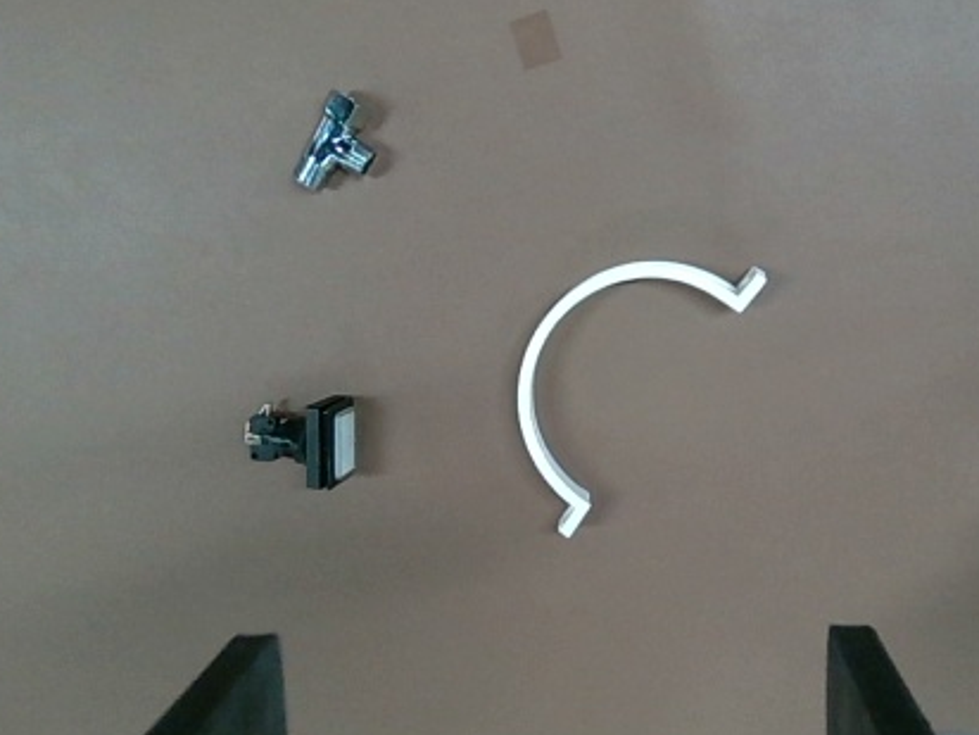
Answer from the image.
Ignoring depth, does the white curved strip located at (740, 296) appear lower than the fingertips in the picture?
No.
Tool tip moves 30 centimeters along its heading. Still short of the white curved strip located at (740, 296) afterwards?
Yes
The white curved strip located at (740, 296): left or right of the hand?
Right, that's it.
